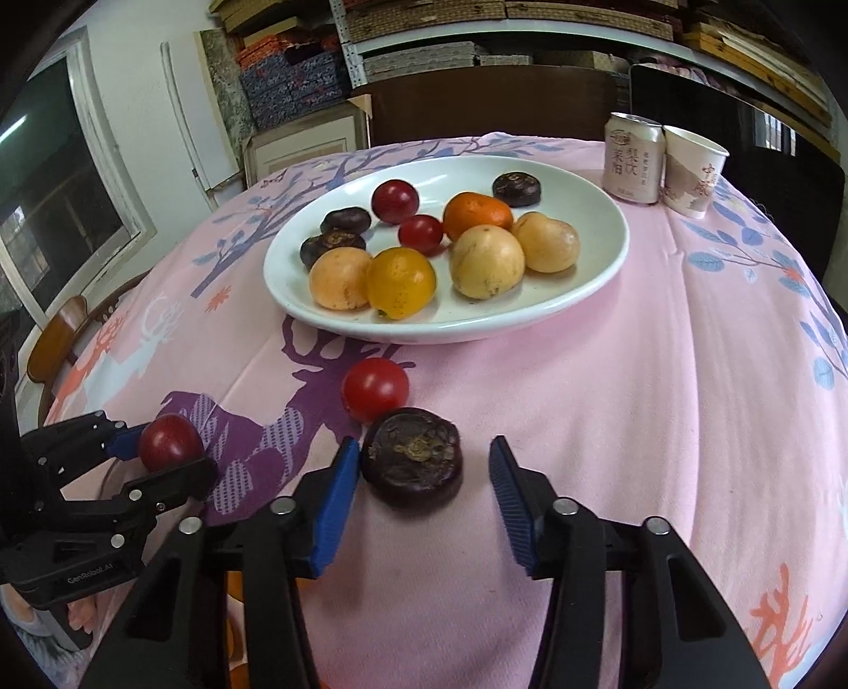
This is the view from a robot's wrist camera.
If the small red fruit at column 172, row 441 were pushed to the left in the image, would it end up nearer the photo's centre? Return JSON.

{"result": "no"}

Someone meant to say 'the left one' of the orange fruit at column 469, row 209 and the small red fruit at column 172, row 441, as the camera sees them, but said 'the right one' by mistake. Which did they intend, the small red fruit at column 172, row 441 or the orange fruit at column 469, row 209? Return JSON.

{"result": "the small red fruit"}

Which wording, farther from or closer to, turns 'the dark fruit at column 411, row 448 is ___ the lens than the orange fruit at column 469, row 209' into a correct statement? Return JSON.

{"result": "closer to"}

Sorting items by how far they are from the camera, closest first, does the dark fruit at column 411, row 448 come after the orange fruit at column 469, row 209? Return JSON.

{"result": "no"}

